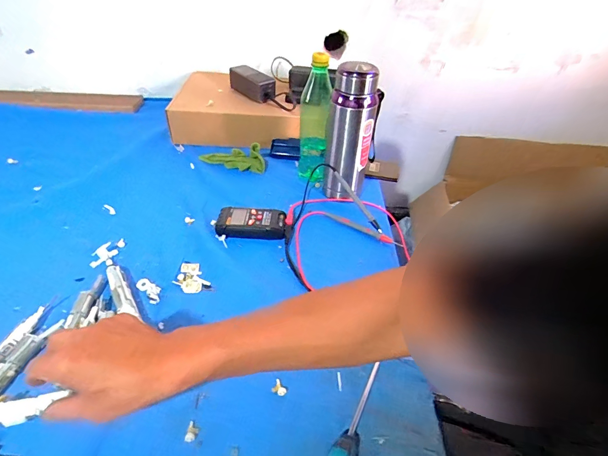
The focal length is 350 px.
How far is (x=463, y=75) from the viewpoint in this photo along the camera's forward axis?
96.4cm

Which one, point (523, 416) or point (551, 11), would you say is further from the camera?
point (551, 11)

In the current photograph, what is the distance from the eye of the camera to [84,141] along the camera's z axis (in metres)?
0.768

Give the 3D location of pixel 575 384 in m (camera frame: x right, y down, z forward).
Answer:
(0.366, 0.212, 0.467)

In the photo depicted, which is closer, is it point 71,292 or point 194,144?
point 71,292

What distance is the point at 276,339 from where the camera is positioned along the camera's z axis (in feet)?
1.021

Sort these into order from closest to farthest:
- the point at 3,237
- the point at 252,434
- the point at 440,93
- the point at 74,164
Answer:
the point at 252,434
the point at 3,237
the point at 74,164
the point at 440,93

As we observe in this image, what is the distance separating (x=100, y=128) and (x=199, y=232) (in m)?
0.444

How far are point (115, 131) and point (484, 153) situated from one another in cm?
101.2

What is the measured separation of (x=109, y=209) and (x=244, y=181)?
252mm

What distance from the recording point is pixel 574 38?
0.864 m

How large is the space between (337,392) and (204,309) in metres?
0.204

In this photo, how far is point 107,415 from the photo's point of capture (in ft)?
0.992

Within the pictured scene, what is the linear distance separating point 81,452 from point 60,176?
1.753 ft

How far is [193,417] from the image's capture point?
0.369m

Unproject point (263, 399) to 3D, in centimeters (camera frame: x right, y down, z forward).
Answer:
(-4.6, 19.1, 38.8)

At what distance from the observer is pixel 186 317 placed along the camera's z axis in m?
0.460

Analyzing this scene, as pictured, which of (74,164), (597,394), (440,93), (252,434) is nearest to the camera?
(252,434)

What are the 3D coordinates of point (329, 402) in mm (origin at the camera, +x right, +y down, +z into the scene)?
(29, 194, 385)

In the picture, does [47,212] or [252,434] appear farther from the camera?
[47,212]

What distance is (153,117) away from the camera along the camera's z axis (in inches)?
34.31

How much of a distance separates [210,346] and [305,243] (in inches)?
12.40

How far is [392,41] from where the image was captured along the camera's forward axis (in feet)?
3.154
